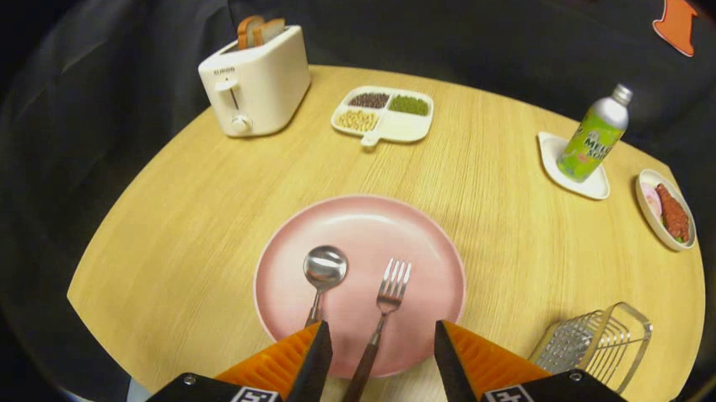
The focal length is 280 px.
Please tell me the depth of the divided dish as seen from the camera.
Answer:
438 millimetres
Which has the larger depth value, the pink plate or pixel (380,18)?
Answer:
Pixel (380,18)
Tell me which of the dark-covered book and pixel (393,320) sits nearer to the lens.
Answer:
I can't answer that: there isn't a dark-covered book in the photo.
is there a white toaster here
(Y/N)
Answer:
Y
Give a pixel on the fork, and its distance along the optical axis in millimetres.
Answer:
(377,330), 220 millimetres
